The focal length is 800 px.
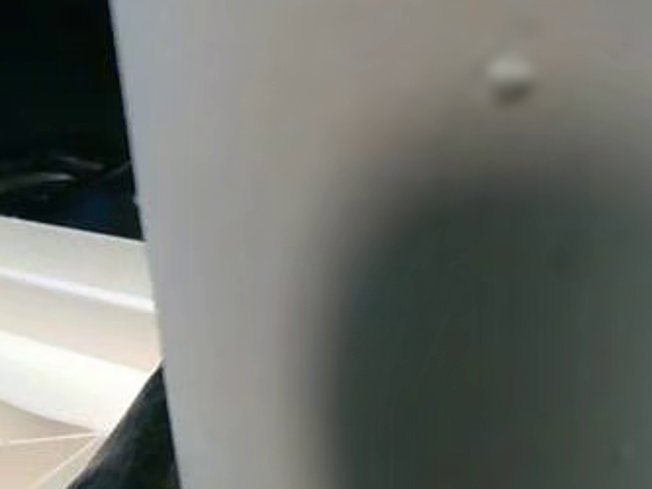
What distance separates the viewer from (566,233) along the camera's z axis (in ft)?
0.154

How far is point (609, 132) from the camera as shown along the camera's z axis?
4.6 cm

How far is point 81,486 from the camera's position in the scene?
0.066m

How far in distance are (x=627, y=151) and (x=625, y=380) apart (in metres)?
0.015

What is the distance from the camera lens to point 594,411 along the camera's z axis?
0.052 m

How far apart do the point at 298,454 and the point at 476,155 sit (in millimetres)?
24

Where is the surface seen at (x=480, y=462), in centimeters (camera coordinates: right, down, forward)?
(1.0, 1.5, 5.2)

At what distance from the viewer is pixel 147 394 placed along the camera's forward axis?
7.6 cm

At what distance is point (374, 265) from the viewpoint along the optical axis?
0.049 m

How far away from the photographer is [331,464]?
0.177 ft

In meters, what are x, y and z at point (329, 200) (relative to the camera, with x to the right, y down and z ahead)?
(0.000, -0.003, 0.048)

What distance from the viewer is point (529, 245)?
4.7 cm

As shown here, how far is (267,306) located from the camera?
52mm

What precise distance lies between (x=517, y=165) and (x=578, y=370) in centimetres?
1.4

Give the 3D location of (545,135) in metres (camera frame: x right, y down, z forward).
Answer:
(0.013, -0.006, 0.045)

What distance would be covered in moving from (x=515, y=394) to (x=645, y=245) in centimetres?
1.2
